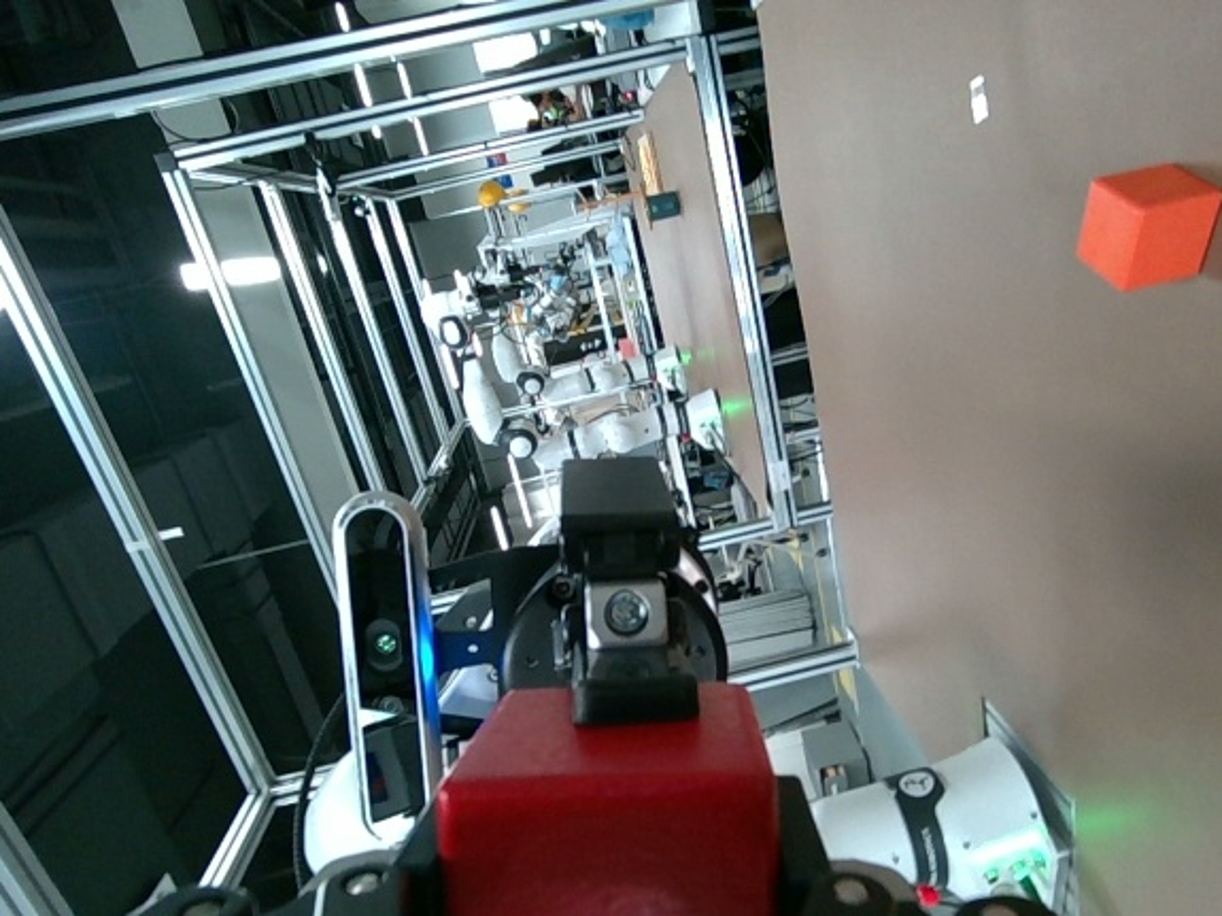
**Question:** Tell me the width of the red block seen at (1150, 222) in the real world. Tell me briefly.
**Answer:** Somewhere near 69 mm.

